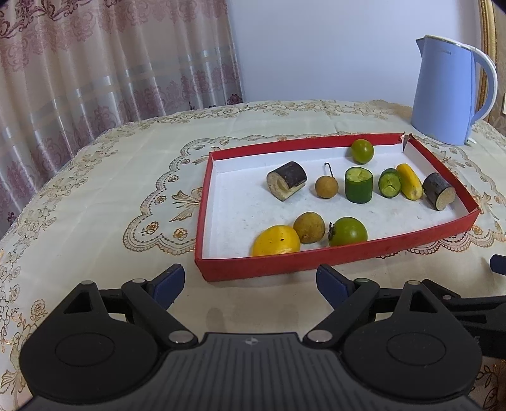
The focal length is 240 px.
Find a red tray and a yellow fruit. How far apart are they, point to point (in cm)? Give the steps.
Red tray: at (243, 267), depth ≈ 18.9 cm
Yellow fruit: at (278, 239), depth ≈ 20.1 cm
Difference in the image plane ≈ 3.7 cm
Depth difference = 20.1 - 18.9 = 1.2 cm
Straight-line distance = sqrt(difference in the image plane^2 + depth difference^2) = sqrt(3.7^2 + 1.2^2) = 3.9 cm
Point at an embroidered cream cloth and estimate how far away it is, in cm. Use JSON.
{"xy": [116, 216], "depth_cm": 29.9}
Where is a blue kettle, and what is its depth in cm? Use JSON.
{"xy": [435, 104], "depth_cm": 34.7}
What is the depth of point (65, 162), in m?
0.640
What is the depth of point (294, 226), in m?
0.215
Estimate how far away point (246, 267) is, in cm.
19.0
